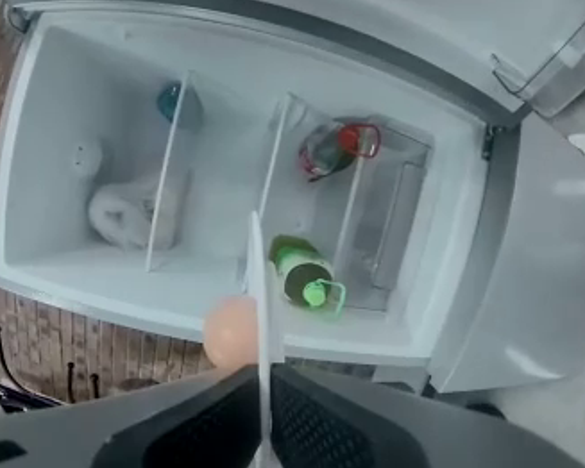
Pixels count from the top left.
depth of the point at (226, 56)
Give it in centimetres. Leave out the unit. 39.1
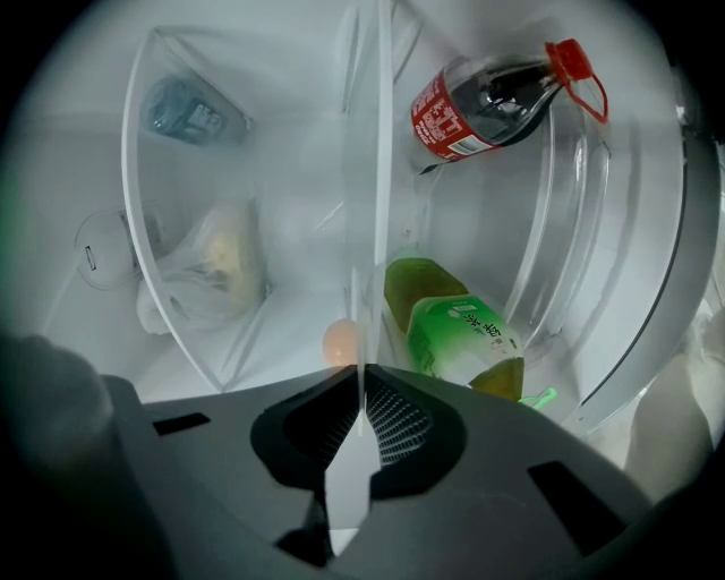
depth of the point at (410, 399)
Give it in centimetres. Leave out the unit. 6.3
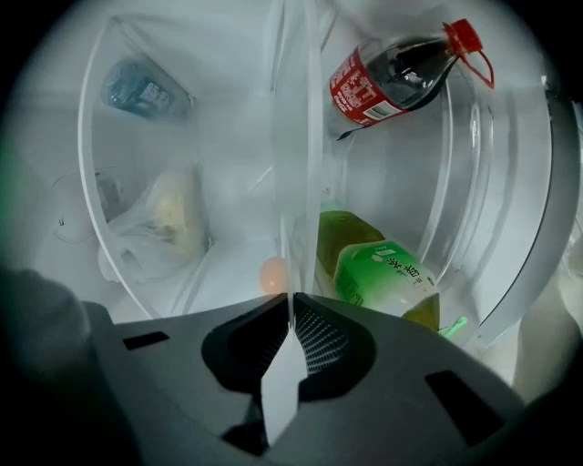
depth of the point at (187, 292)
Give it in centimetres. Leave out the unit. 21.0
